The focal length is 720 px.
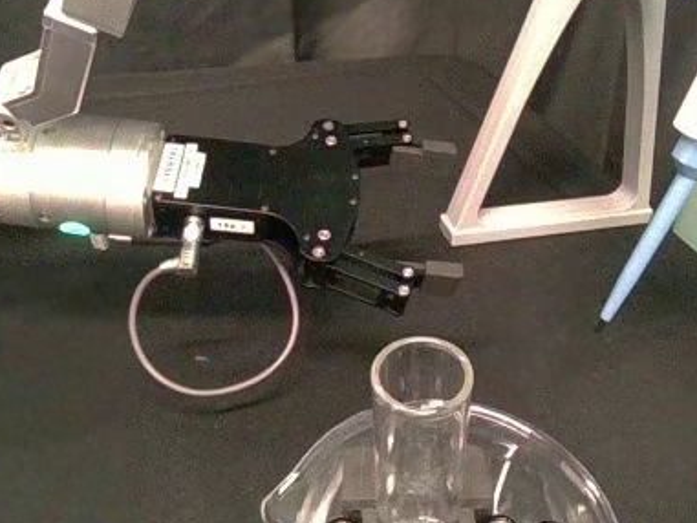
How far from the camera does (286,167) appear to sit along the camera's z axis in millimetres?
351

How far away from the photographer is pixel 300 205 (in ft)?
1.115

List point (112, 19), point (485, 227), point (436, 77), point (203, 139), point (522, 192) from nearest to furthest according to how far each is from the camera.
point (112, 19) < point (203, 139) < point (485, 227) < point (522, 192) < point (436, 77)

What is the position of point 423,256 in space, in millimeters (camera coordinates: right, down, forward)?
(52, -3, 500)

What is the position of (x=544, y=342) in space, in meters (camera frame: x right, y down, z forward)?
(0.120, 0.050, 0.440)

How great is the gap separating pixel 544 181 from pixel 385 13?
11.73 inches

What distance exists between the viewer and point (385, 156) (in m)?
0.386

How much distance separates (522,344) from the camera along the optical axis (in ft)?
1.440

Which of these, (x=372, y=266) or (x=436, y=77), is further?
(x=436, y=77)

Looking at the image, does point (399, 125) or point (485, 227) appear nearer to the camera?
point (399, 125)

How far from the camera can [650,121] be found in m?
0.499

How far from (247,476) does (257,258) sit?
171 mm

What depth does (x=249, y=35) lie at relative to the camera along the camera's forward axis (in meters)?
0.737

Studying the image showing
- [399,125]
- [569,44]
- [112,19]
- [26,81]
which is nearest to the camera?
[112,19]

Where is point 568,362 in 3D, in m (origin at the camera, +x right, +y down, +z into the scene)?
(0.131, 0.060, 0.428)

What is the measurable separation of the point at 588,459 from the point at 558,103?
0.572 m

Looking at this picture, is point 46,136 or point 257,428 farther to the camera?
point 257,428

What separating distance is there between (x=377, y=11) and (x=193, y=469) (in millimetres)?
566

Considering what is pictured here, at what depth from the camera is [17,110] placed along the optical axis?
29.7cm

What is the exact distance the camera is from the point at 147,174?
33.1 centimetres

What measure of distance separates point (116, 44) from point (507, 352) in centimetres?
50.5

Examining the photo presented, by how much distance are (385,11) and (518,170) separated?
10.83 inches

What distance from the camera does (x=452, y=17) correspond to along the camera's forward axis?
790 millimetres
